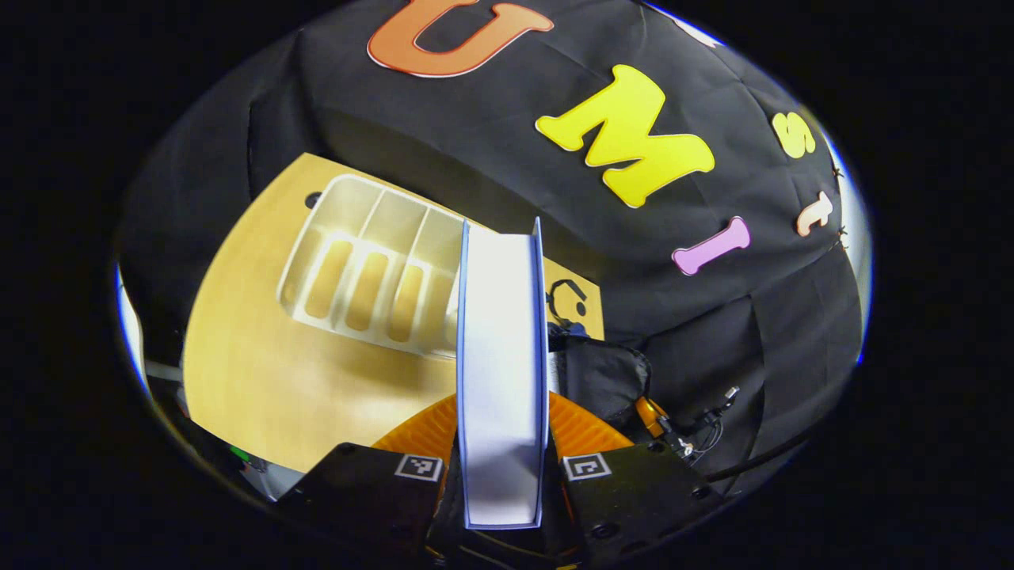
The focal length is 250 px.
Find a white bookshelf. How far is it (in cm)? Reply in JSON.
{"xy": [373, 264], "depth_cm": 44.9}
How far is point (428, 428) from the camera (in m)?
0.10
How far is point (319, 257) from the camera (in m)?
0.38
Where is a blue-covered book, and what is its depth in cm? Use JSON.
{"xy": [501, 347], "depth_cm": 10.8}
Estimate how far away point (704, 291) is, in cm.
67.3
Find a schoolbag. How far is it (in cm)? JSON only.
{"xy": [603, 367], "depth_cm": 51.8}
